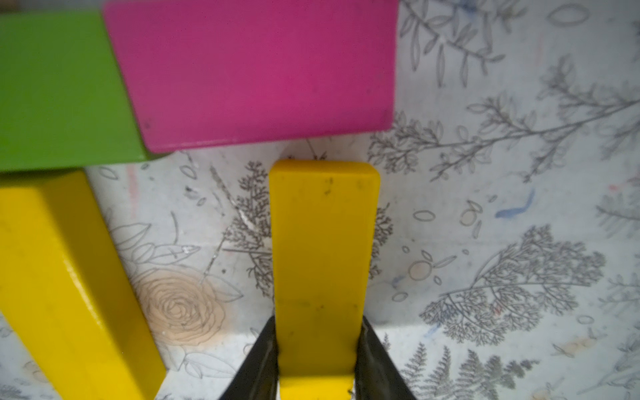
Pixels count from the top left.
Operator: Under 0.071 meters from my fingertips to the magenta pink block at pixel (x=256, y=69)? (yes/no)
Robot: no
